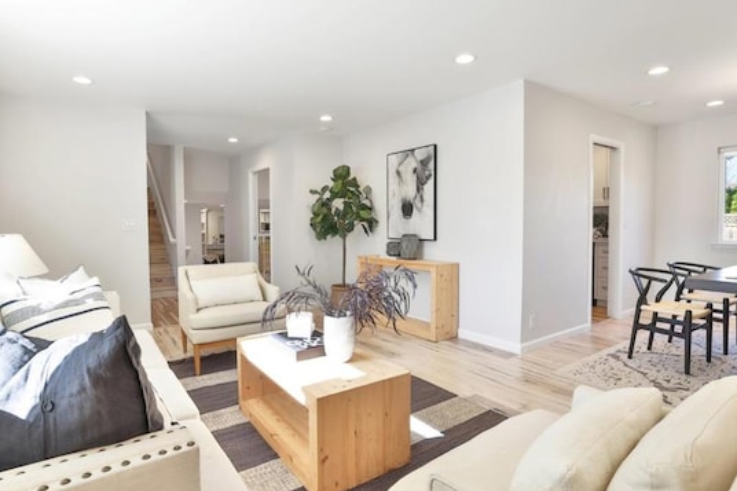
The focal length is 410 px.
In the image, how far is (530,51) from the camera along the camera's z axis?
2.89m

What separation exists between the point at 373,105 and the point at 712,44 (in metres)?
2.63

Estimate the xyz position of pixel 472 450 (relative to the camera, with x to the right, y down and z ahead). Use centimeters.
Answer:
(31, 62, 127)

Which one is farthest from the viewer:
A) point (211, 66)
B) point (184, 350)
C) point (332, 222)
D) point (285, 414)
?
point (332, 222)

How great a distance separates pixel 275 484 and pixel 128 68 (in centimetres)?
303

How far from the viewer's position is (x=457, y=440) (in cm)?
221

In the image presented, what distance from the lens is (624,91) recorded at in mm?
3814

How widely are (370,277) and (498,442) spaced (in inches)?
42.5

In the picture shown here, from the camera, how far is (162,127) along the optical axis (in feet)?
16.0

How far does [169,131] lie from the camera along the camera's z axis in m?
5.12

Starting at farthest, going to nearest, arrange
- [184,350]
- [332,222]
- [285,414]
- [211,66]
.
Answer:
[332,222] > [184,350] > [211,66] > [285,414]

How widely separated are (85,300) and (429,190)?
322 centimetres

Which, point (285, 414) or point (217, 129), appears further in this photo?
point (217, 129)

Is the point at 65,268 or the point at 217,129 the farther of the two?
the point at 217,129

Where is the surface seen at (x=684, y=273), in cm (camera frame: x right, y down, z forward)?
(331, 29, 444)

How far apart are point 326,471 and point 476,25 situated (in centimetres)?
254

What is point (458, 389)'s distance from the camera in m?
2.88

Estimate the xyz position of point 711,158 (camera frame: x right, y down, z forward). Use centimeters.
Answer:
(396, -100, 488)

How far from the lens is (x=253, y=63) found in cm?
299

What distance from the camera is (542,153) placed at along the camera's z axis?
3724 millimetres

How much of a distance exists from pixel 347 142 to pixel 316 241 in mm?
1424

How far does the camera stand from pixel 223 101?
3.90 meters

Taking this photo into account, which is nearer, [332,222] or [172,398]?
[172,398]
